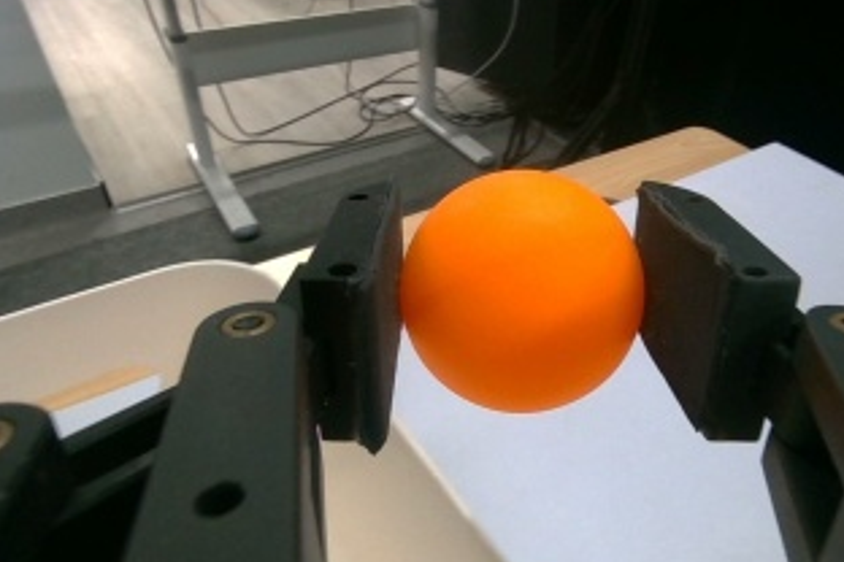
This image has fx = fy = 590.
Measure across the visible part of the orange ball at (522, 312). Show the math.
True span ~ 4.4 cm
Endpoints: (522, 171), (522, 412)
Apparent span = 412 - 171 = 241 px
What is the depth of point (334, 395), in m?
0.087
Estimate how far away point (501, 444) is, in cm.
33.8
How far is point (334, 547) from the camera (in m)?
0.276
